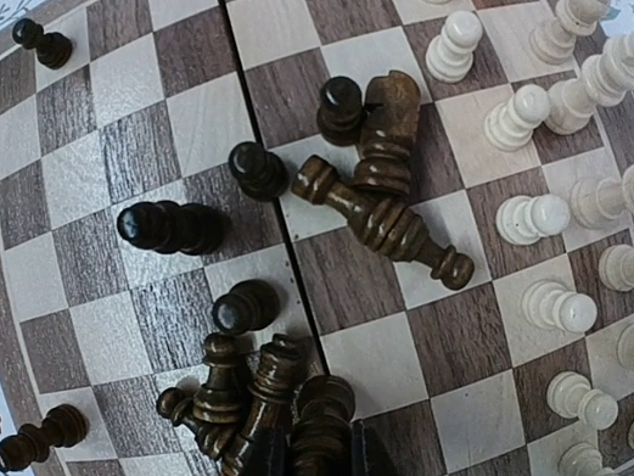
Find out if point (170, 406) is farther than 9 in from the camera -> no
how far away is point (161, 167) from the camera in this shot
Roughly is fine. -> Point (161, 167) has a depth from the camera of 5 in.
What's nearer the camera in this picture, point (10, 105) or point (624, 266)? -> Looking at point (10, 105) and point (624, 266), the camera sits closer to point (624, 266).
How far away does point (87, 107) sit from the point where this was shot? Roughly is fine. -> Relative to the camera, point (87, 107) sits at a depth of 5 in.
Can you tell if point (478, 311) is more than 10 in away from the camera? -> no
